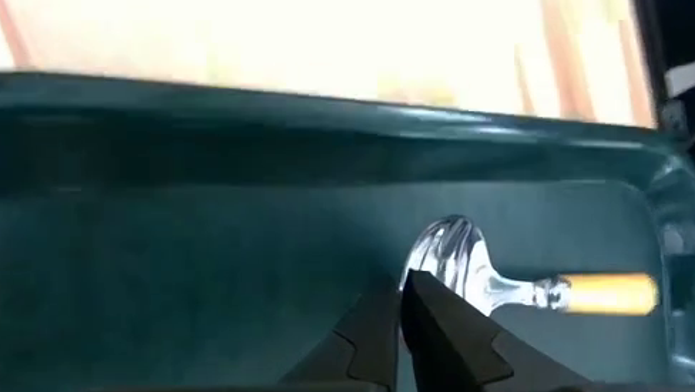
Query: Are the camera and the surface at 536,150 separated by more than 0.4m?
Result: no
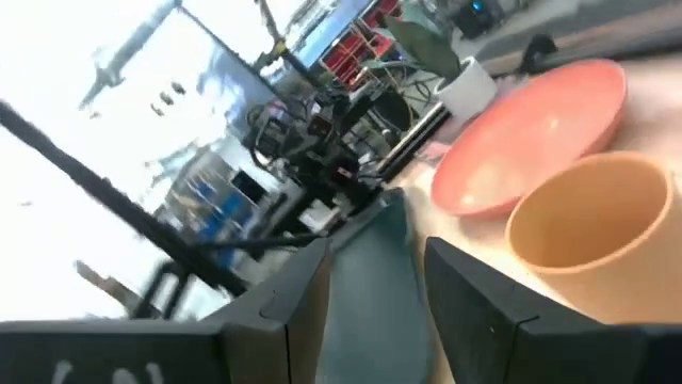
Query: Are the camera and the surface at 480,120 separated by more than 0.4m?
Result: yes
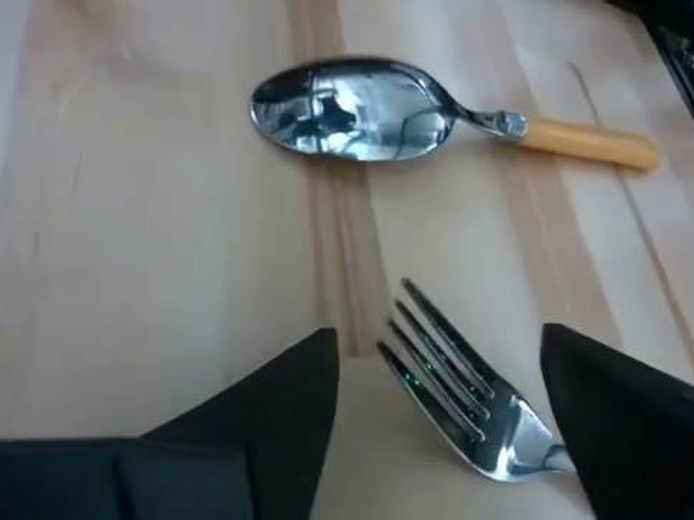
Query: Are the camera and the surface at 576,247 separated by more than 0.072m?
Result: yes
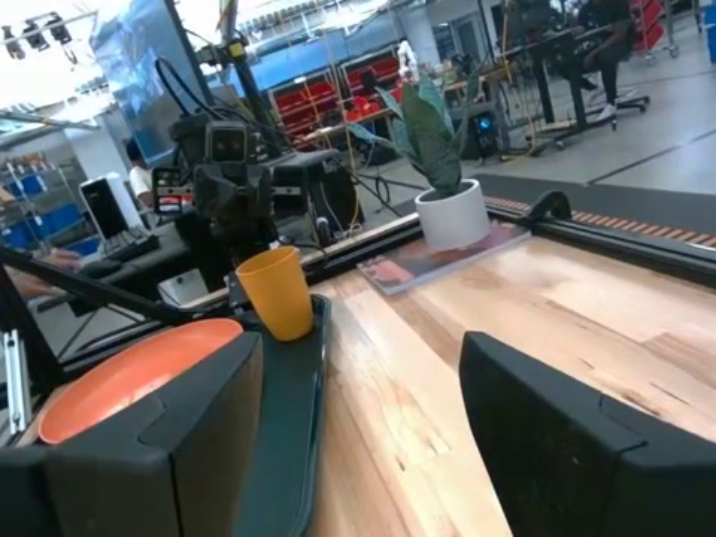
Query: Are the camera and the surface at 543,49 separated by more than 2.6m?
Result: yes
